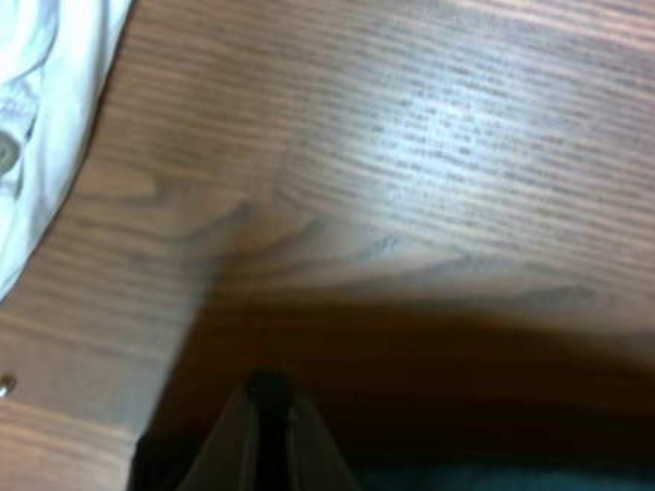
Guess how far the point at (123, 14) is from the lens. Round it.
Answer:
It's roughly 17 centimetres from the lens.
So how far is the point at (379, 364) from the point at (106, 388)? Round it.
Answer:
~13 centimetres
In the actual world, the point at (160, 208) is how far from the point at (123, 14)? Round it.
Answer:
Roughly 7 centimetres.
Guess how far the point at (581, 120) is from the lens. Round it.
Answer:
Roughly 20 centimetres.
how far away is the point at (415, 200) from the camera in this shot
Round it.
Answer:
Estimated at 20 centimetres.
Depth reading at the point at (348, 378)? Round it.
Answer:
Roughly 22 centimetres.
